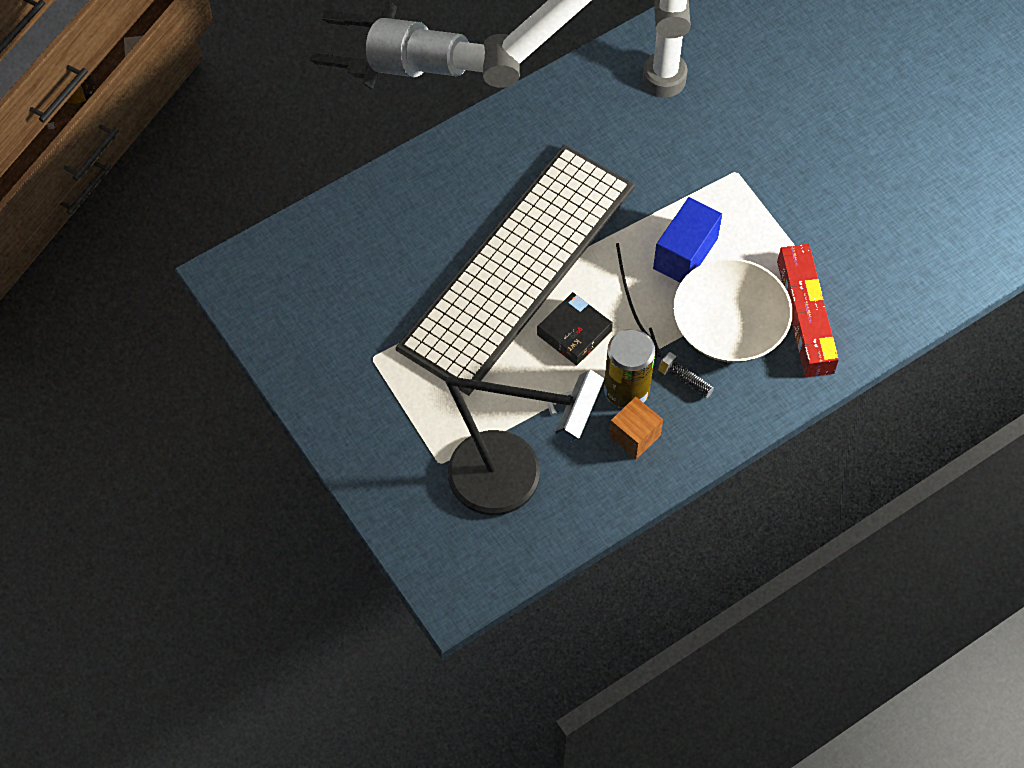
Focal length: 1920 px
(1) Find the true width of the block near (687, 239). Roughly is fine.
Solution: 7 cm
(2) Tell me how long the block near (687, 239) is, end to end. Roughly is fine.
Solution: 12 cm
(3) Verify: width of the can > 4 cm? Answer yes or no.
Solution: yes
